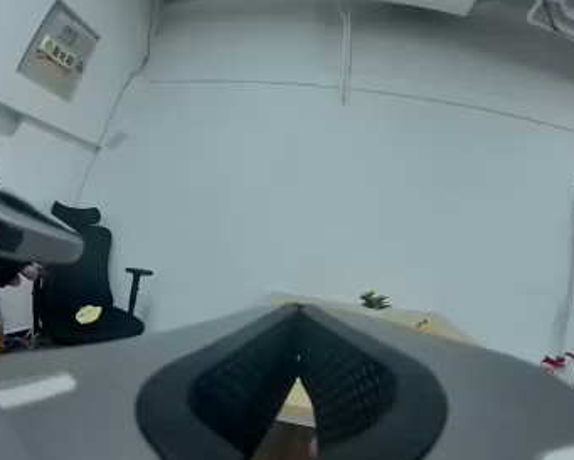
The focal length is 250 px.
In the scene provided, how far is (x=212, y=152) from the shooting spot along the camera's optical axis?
1643 mm

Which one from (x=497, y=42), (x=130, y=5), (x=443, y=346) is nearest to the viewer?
(x=443, y=346)

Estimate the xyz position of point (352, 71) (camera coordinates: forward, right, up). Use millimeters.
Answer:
(1498, 452, 1085)

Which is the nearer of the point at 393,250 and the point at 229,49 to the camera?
the point at 393,250

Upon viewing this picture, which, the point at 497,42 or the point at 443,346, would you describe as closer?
the point at 443,346

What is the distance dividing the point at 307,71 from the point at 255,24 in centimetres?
68.5

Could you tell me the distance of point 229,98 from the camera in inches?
64.54

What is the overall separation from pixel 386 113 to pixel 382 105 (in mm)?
66

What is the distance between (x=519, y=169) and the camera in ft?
4.238

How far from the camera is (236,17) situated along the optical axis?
1.663 meters

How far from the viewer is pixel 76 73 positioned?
1318 millimetres

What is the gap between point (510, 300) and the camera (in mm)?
1298

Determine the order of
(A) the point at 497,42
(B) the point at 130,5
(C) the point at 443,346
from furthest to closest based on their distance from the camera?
(B) the point at 130,5, (A) the point at 497,42, (C) the point at 443,346

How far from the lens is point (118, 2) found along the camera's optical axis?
4.366 ft

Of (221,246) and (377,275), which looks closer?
(377,275)

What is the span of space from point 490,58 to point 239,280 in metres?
2.453

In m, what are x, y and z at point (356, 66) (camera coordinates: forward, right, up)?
(1.493, 0.480, 1.128)

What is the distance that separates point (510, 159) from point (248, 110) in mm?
1855

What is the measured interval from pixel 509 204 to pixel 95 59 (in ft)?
10.269

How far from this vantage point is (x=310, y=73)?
154.6 centimetres

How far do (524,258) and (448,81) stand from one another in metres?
1.318

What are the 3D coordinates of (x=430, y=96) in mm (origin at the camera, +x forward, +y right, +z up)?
(1405, 973, 872)

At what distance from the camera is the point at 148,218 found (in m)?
1.710
